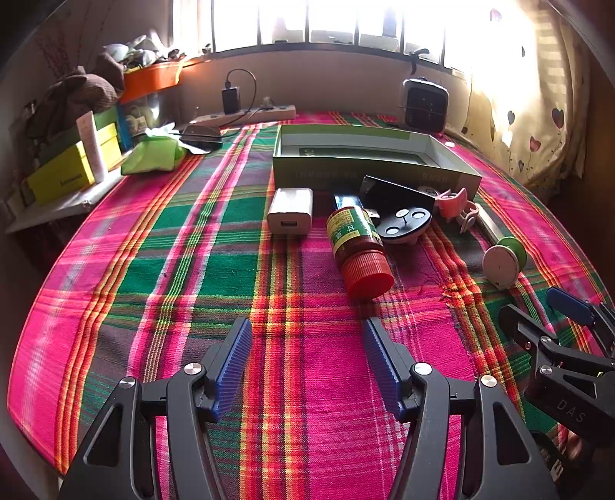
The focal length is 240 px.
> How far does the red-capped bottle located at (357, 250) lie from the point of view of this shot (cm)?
13.1
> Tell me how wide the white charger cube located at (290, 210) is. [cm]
3.2
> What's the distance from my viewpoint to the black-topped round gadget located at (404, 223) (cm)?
16.6
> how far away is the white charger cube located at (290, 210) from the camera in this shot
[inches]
6.6
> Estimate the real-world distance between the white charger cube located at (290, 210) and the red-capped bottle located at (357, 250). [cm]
6.2
